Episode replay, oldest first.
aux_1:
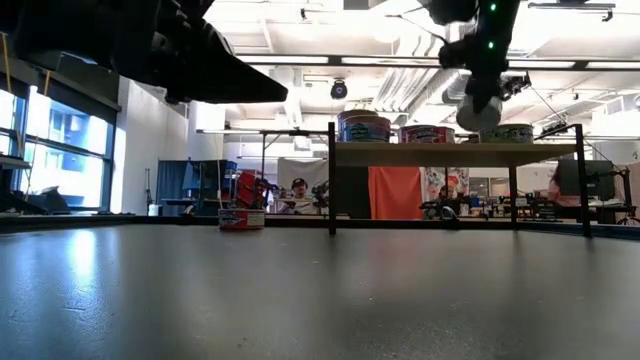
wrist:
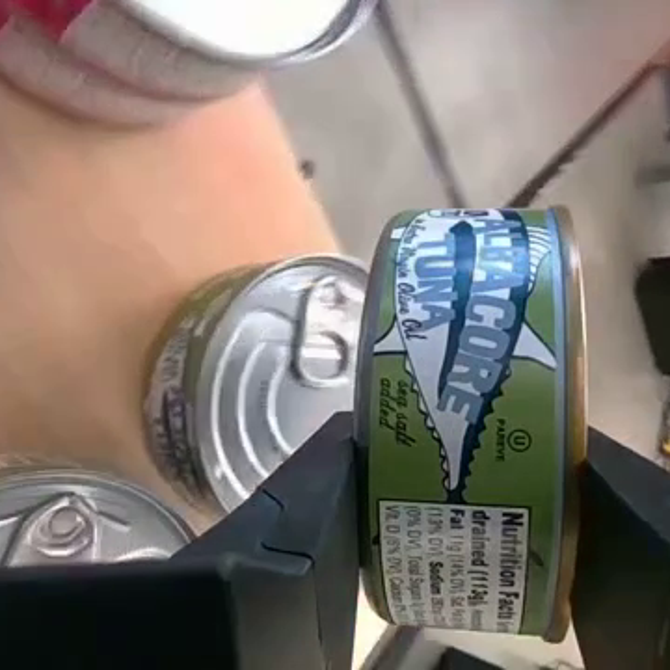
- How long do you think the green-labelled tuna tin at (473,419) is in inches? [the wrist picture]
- Best guess, 2.6 inches.
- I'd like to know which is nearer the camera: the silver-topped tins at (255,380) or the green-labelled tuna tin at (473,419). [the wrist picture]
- The green-labelled tuna tin is closer to the camera.
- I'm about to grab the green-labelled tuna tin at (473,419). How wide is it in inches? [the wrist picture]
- About 1.3 inches across.
